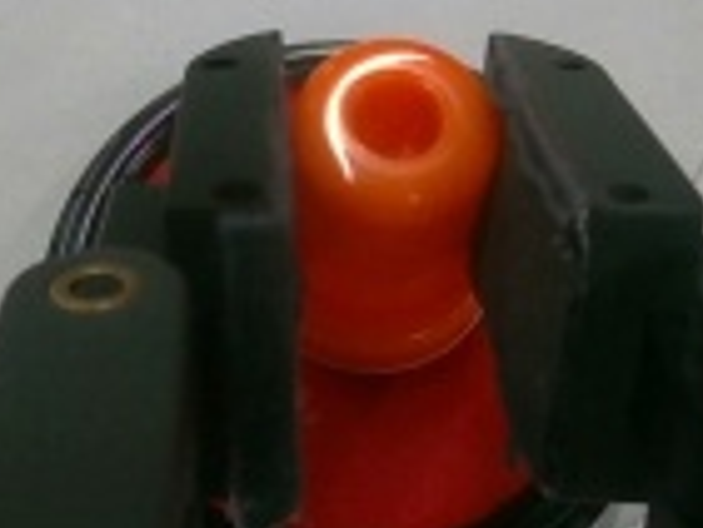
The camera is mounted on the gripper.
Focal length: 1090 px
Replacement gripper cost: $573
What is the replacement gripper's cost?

The replacement gripper costs $573.

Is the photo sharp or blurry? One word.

Blurry

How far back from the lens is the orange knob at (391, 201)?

about 0.100 m

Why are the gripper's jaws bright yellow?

The jaws aren't bright yellow; they're a dark, nearly black colour.

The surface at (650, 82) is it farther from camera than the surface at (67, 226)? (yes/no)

yes

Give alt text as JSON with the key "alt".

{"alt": "A glossy orange object with a round hollow in its top, between two dark gripper jaws"}

